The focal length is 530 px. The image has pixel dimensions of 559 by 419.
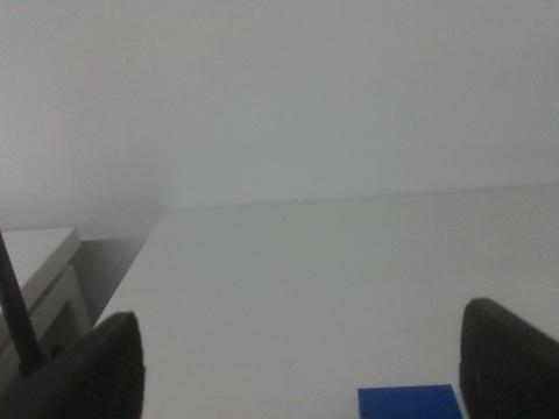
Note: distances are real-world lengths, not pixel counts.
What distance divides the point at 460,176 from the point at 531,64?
141 mm

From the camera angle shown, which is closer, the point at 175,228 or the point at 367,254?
the point at 367,254

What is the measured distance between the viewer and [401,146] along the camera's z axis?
23.87 inches

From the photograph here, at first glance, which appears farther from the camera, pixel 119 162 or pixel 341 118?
pixel 119 162

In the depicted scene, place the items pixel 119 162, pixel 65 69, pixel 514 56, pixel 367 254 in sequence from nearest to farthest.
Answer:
pixel 367 254, pixel 514 56, pixel 65 69, pixel 119 162

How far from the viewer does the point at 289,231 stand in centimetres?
58.0

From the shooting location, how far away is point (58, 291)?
23.77 inches

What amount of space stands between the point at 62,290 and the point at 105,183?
0.136m

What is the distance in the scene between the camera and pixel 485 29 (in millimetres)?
547

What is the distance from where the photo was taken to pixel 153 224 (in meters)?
0.674

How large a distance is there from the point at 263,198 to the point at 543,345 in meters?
0.562

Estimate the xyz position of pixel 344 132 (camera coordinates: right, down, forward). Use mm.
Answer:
(74, -89, 604)

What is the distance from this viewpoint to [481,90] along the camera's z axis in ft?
1.881

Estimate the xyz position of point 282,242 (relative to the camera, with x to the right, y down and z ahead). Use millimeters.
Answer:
(3, 35, 558)

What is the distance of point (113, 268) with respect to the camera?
70.6cm

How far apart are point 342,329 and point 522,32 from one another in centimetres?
37.0

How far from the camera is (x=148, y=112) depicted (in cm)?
61.1
